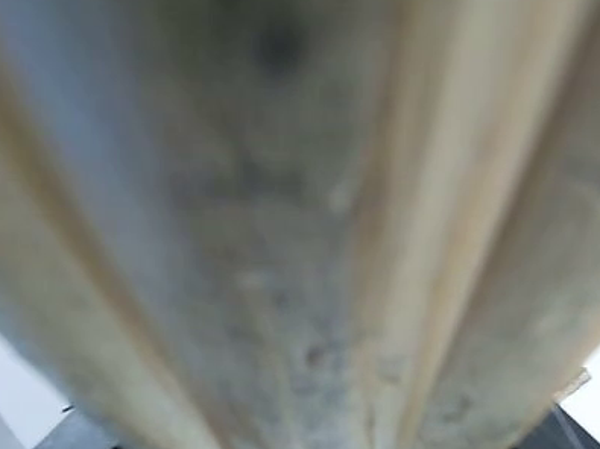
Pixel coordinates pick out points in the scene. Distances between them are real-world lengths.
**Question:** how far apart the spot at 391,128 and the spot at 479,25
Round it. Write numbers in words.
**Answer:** one centimetre

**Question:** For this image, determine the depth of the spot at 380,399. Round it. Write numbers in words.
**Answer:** five centimetres

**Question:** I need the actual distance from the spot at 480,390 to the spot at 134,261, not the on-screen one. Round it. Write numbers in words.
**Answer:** four centimetres

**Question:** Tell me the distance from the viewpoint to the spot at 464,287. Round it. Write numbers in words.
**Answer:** four centimetres

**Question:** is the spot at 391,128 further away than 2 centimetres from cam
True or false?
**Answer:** true

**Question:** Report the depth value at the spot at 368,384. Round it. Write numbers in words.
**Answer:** five centimetres

